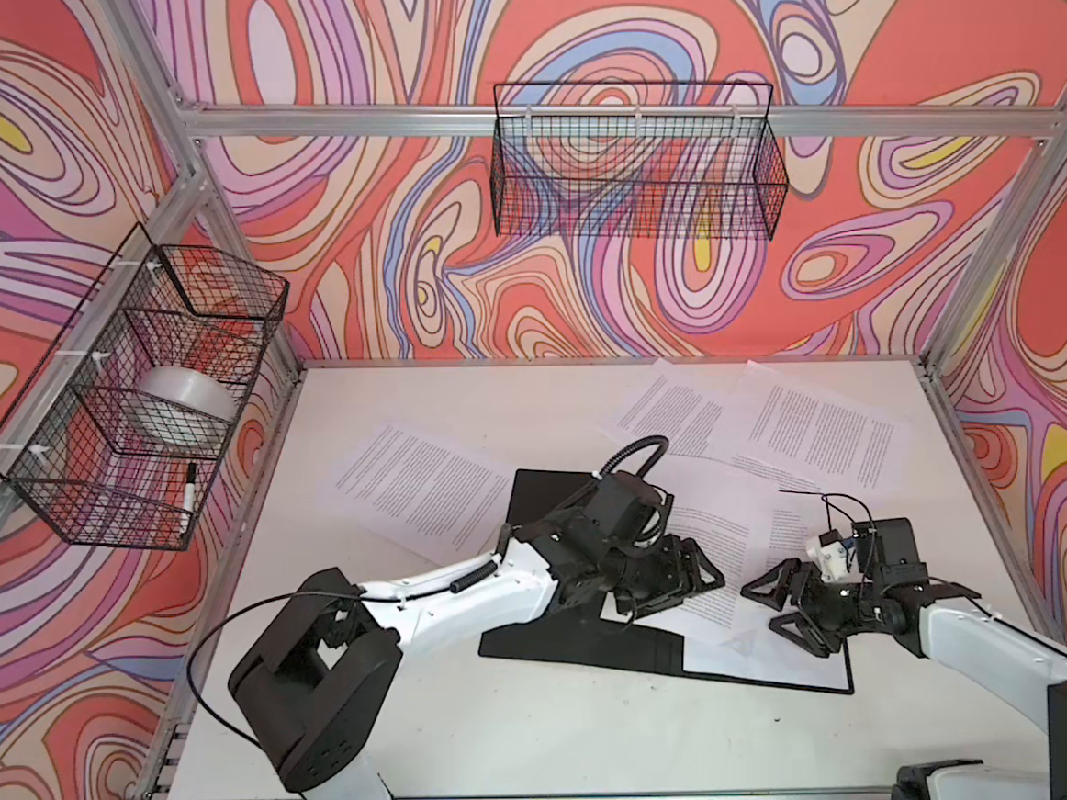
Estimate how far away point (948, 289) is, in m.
1.180
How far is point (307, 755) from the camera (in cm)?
44.0
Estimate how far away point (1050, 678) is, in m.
0.493
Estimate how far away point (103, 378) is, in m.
0.740
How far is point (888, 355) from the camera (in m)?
1.289
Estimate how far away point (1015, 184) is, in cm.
101.7
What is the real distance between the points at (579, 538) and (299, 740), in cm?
31.3
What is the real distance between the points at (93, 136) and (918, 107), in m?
1.051
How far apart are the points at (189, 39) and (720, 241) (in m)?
0.788
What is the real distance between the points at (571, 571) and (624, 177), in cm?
65.2
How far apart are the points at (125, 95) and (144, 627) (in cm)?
66.4
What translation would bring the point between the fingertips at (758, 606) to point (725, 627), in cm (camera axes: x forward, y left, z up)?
0.8, 4.1, -3.0
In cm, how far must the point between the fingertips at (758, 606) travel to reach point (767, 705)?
12.2
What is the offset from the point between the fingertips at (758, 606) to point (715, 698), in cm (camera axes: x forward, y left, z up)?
-2.8, 6.1, -11.1
